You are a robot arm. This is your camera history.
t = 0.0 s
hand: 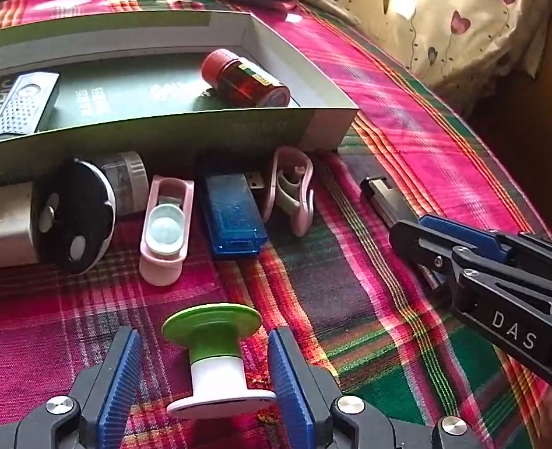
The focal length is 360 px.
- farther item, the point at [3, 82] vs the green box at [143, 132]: point at [3, 82]
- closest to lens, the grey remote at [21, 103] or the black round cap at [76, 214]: black round cap
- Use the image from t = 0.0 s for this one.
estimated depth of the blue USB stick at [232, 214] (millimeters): 153
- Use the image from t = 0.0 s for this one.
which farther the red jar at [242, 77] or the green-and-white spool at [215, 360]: red jar
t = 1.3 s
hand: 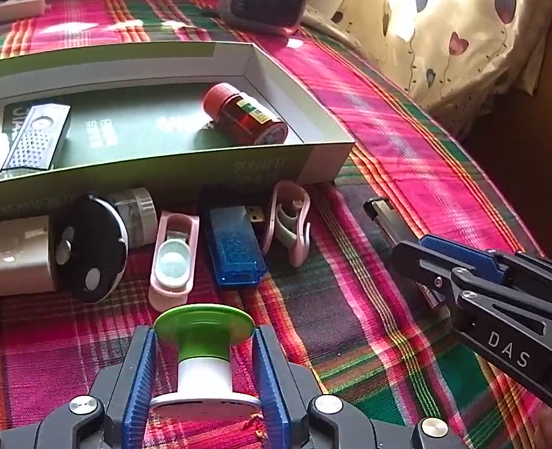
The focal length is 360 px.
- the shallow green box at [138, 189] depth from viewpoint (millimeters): 160
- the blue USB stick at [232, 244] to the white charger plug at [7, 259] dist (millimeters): 102
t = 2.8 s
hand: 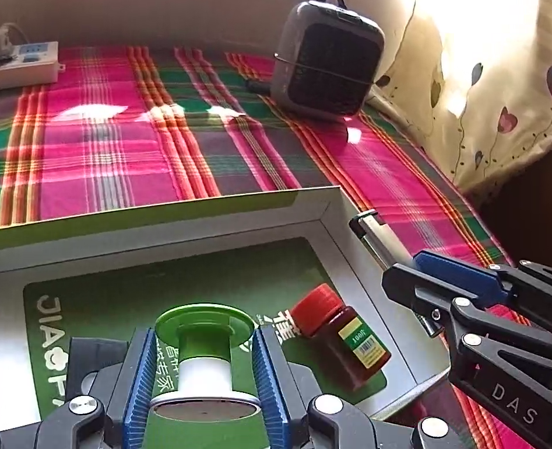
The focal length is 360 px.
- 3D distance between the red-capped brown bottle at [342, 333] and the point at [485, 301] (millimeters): 80
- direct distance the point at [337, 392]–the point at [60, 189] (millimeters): 221
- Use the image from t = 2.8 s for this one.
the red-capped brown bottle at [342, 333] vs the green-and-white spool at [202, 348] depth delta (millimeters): 75
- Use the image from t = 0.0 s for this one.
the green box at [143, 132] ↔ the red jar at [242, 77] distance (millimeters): 85
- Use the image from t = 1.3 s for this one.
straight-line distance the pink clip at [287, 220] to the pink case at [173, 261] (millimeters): 72
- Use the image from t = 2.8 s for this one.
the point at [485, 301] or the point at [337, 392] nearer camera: point at [485, 301]
